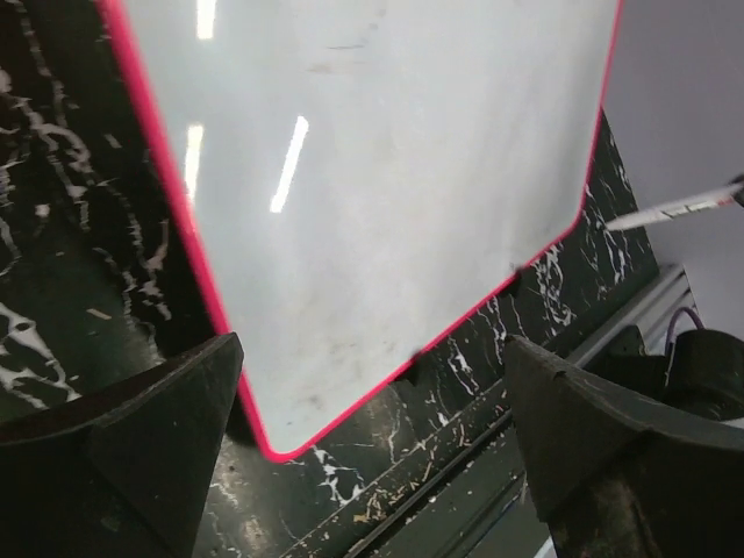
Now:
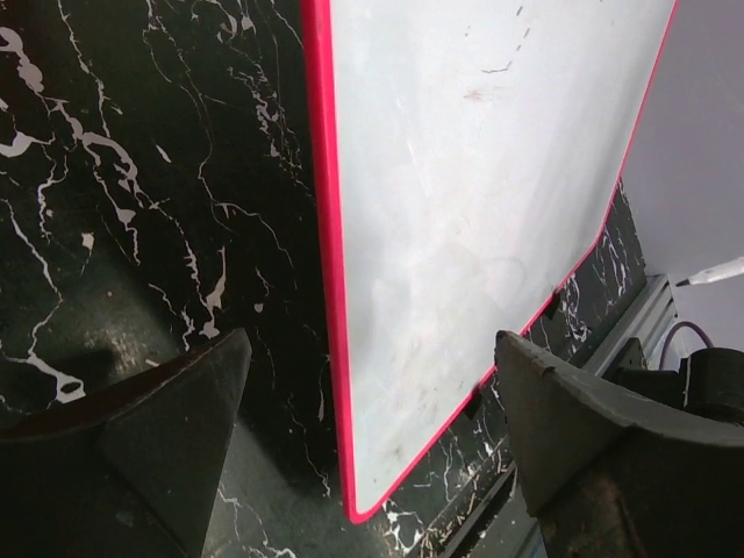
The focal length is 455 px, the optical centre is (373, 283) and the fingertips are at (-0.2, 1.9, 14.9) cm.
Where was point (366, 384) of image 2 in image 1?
[248, 324]
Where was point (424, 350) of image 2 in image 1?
[326, 304]
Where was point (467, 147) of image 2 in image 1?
[326, 116]
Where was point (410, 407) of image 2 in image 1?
[319, 358]
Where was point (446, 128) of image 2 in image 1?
[291, 98]
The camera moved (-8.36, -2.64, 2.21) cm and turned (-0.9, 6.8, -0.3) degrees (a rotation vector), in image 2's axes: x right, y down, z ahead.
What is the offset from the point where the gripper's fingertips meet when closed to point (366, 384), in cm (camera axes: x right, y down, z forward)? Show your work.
Match in image 1: (248, 324)
Lens distortion: small
Without the rotation = (248, 324) rotated by (0.9, -6.8, 0.3) degrees = (188, 318)
Disparity in x = 188 - 366 = -178 px
Pixels from centre = 188 - 373 = -185 px
Depth = (focal length * move right - pixels from centre * move ahead) / disparity = (455 * (-8.36) - (-185) * 2.21) / (-178) = (-3803.8 - (-408.85)) / (-178) = -3394.95 / (-178) = 19.1 cm
Right of the camera = (x - centre x) * depth / focal length = (366 - 373) * 19.1 / 455 = -0.3 cm
Down from the camera = (y - centre y) * depth / focal length = (384 - 283) * 19.1 / 455 = 4.2 cm
From the fingertips = (right, down, depth) - fingertips = (-0.3, 4.2, 19.1) - (-0.2, 1.9, 14.9) = (-0.1, 2.3, 4.2) cm
Between the fingers? no
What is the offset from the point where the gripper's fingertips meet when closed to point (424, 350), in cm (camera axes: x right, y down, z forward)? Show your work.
Match in image 1: (326, 304)
Lens distortion: small
Without the rotation = (326, 304) rotated by (0.9, -6.8, 0.3) degrees = (270, 297)
Disparity in x = 270 - 424 = -154 px
Pixels from centre = 270 - 373 = -103 px
Depth = (focal length * move right - pixels from centre * move ahead) / disparity = (455 * (-8.36) - (-103) * 2.21) / (-154) = (-3803.8 - (-227.63)) / (-154) = -3576.17 / (-154) = 23.2 cm
Right of the camera = (x - centre x) * depth / focal length = (424 - 373) * 23.2 / 455 = 2.6 cm
Down from the camera = (y - centre y) * depth / focal length = (350 - 283) * 23.2 / 455 = 3.4 cm
From the fingertips = (right, down, depth) - fingertips = (2.6, 3.4, 23.2) - (-0.2, 1.9, 14.9) = (2.8, 1.5, 8.3) cm
Between the fingers? no
